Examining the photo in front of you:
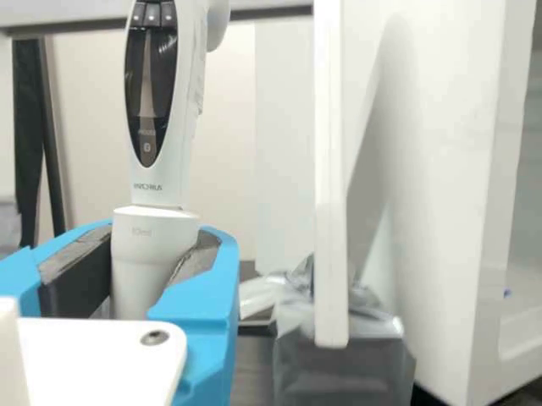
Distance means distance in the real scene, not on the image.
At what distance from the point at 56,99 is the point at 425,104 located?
1.114 meters

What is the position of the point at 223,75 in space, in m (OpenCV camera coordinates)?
(-0.139, -0.350, 1.017)

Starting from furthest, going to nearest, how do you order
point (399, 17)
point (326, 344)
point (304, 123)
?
point (304, 123) > point (399, 17) > point (326, 344)

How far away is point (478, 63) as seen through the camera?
238 mm

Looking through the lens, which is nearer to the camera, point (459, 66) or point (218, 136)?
point (459, 66)

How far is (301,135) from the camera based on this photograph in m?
0.434

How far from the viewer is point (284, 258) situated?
499mm

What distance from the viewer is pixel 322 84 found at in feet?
0.825

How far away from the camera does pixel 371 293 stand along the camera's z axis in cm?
31.1

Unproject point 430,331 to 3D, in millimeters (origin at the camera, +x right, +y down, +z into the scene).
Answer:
(120, 99, 288)

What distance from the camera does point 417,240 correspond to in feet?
0.960

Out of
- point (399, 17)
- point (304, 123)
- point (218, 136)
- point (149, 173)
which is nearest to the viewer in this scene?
point (149, 173)

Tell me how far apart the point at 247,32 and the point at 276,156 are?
0.639 meters

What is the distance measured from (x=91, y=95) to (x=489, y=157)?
1.098 metres

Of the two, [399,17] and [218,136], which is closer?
[399,17]

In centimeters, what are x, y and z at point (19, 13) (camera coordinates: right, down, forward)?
(-19.9, -14.7, 28.9)

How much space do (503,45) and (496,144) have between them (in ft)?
0.194

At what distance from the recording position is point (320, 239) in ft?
0.794

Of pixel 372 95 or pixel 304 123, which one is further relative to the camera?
pixel 304 123

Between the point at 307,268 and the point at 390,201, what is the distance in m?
0.092

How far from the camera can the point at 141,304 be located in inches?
4.49

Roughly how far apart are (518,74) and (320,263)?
172 mm

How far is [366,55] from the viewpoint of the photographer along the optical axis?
328 millimetres
